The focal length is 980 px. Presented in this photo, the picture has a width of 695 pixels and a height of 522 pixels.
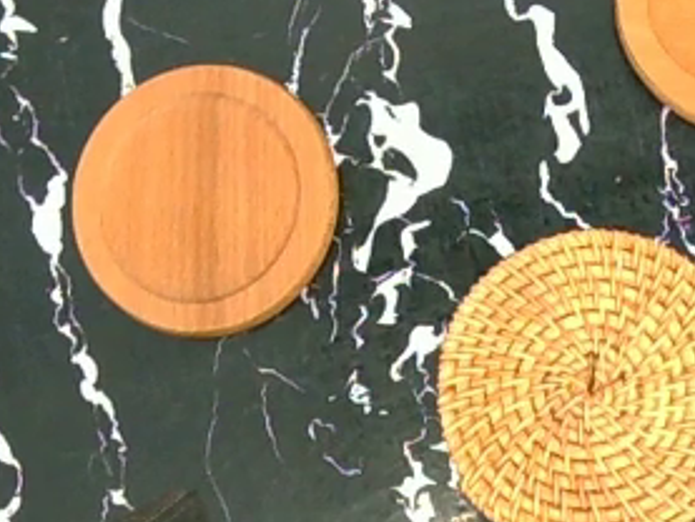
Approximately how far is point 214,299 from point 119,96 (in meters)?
0.082

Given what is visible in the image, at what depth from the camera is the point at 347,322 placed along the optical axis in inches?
12.61

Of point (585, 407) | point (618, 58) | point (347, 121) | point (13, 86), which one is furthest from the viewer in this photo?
point (13, 86)

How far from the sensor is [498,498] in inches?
11.48

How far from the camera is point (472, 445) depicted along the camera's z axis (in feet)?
0.971

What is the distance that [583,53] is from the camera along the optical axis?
0.317m

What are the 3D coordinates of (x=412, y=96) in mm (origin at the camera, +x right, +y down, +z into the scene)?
(22, -53, 329)

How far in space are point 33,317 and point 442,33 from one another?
167mm

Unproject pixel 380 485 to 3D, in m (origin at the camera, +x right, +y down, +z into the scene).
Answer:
(0.010, 0.071, 0.307)

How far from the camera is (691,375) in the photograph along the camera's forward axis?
0.926ft

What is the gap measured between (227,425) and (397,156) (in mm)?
104

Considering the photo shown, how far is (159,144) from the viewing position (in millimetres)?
342

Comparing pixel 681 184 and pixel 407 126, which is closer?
pixel 681 184

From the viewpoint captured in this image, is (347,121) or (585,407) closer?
(585,407)

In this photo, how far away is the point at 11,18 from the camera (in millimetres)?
374

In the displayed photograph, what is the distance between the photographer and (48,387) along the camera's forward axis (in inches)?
13.53

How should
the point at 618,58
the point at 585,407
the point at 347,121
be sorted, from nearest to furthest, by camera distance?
the point at 585,407
the point at 618,58
the point at 347,121

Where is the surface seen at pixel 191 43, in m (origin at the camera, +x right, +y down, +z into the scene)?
(-0.051, -0.072, 0.354)

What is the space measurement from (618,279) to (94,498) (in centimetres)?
18.6

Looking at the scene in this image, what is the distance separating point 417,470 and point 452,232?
7.7 centimetres

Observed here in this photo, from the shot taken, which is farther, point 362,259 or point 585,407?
point 362,259

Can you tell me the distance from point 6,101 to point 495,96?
17.1cm

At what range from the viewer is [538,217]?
0.310 metres
